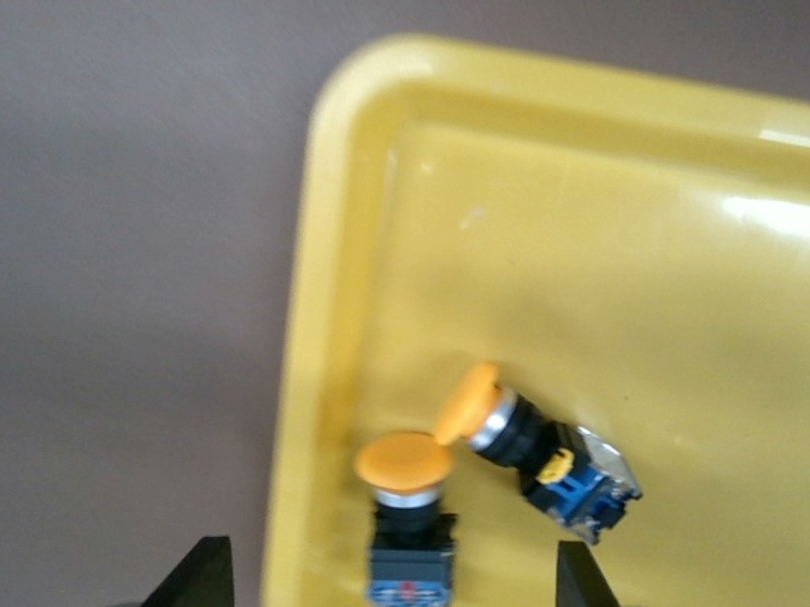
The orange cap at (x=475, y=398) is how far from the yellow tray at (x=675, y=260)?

~9.6 cm

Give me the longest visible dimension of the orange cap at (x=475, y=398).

~3.6 cm

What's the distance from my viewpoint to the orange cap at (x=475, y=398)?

~22.1 cm

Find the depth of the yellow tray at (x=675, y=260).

~22.7 cm

